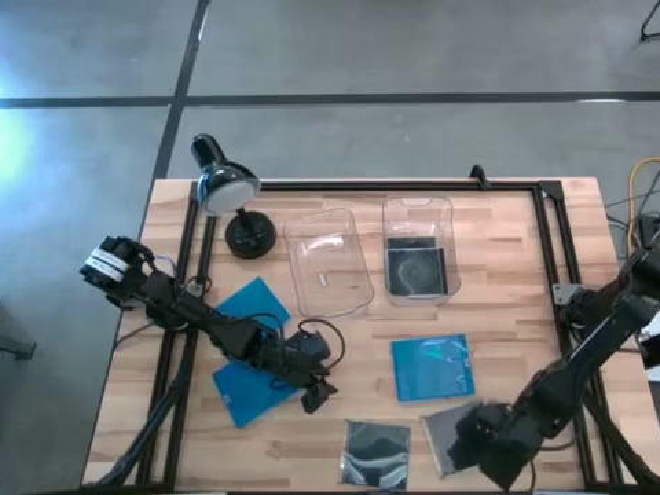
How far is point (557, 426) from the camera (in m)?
0.70
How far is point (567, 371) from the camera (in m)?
0.69
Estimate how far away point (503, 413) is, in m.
0.82
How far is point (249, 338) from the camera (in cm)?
78.2
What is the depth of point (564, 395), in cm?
68.7
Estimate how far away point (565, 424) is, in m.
0.69
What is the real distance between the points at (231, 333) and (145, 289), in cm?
16.5
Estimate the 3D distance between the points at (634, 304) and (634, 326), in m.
0.03
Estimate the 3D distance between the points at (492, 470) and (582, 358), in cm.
25.9
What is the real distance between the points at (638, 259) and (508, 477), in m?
0.42
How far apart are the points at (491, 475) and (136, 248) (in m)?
0.71
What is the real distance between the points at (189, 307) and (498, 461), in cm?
59.4
